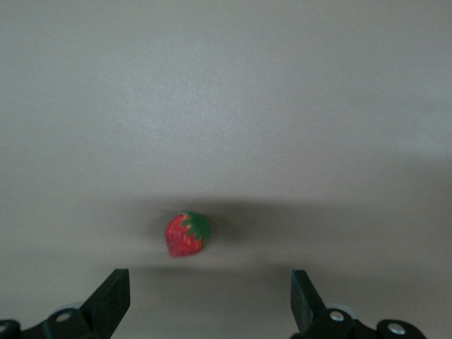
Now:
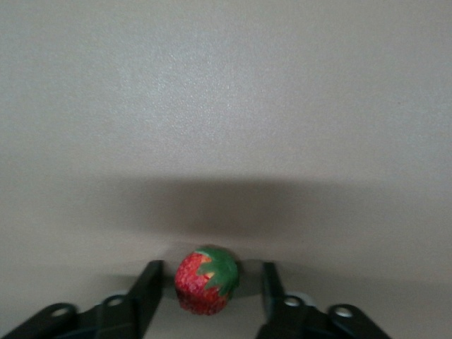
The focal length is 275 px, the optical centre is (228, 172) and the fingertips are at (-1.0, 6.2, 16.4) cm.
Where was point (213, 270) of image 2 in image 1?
[190, 224]
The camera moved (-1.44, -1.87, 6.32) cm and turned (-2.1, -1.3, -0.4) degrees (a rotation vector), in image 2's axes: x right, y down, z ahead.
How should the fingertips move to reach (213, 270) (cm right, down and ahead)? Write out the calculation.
Same point in image 1: (190, 224)
Lens distortion: small
With the camera's turn undone = (190, 224) rotated by (2.1, 1.3, 0.4) degrees = (196, 213)
Disparity in y = 213 - 270 = -57 px
Pixels from centre = 213 - 172 = 41 px
Depth = (focal length * move down - pixels from centre * move ahead) / disparity = (275 * (-1.87) - 41 * 6.32) / (-57) = (-514.25 - 259.12) / (-57) = -773.37 / (-57) = 13.6 cm
Right of the camera = (x - centre x) * depth / focal length = (213 - 228) * 13.6 / 275 = -0.7 cm
Down from the camera = (y - centre y) * depth / focal length = (270 - 172) * 13.6 / 275 = 4.8 cm
Offset = (right, down, depth) - fingertips = (-0.7, 4.8, 13.6) - (-1.0, 6.2, 16.4) = (0.3, -1.4, -2.8) cm
Would the fingertips close on that exact spot? maybe
